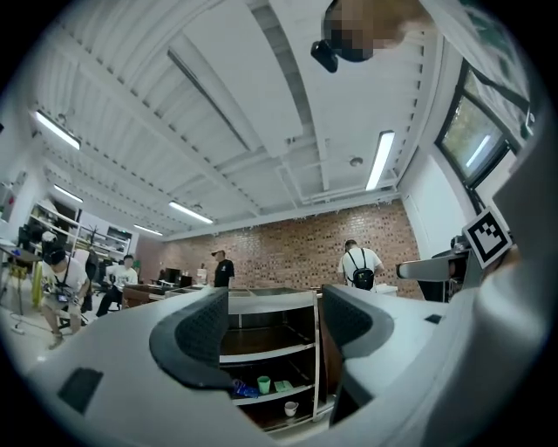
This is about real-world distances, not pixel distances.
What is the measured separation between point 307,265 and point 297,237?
67.6 cm

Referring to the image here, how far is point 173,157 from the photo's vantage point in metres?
1.757

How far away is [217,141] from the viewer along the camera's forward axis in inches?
64.63

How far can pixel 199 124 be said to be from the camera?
52.79 inches

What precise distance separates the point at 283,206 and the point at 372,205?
2.175m

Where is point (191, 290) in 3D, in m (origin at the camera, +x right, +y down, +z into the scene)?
(-0.531, 0.419, 0.668)

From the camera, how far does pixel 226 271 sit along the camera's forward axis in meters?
2.325

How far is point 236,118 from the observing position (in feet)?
3.688

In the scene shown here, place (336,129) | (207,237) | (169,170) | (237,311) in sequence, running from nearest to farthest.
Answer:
(237,311)
(336,129)
(169,170)
(207,237)

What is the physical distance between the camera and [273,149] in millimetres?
1500

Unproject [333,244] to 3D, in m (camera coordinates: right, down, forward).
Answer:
(1.184, 0.473, 2.675)

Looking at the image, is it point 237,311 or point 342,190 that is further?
point 342,190

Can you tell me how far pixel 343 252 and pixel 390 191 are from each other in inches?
71.83

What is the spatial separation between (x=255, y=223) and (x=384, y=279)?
3.297 metres

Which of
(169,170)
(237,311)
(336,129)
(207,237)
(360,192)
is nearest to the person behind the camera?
(237,311)

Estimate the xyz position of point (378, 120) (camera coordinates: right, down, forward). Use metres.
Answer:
(1.407, -1.414, 1.297)

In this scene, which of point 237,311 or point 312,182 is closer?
point 237,311

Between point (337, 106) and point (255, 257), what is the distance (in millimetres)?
3347

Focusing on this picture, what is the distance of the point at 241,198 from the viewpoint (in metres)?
2.902

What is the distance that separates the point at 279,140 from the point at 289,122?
0.242 m

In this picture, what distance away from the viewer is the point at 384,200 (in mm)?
2547

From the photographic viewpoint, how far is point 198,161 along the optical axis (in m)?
1.792
